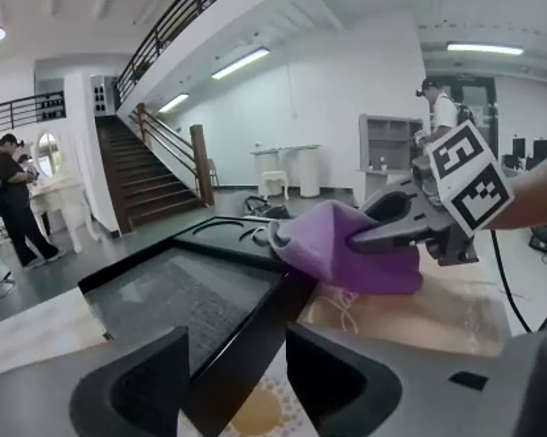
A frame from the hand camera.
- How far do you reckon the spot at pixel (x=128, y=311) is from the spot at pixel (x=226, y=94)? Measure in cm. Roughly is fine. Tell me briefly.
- The distance from the spot at pixel (x=128, y=311) to the spot at pixel (x=226, y=94) is 436 centimetres.
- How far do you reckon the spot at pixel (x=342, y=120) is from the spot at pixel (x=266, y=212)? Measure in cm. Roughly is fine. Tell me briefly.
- The distance from the spot at pixel (x=342, y=120) to the spot at pixel (x=266, y=212) is 256 centimetres.
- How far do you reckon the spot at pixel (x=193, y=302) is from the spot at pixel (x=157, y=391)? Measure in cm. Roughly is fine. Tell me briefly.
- The distance from the spot at pixel (x=193, y=302) to the spot at pixel (x=157, y=391) is 11 centimetres.
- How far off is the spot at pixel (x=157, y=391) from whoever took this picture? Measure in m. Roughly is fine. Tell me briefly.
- The distance between the lens and the spot at pixel (x=157, y=391) is 0.05 metres.
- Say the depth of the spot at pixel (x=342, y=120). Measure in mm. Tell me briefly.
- In this image, the depth of the spot at pixel (x=342, y=120) is roughly 2770 millimetres.
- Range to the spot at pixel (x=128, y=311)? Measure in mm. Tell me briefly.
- The spot at pixel (x=128, y=311) appears at a camera distance of 139 millimetres.
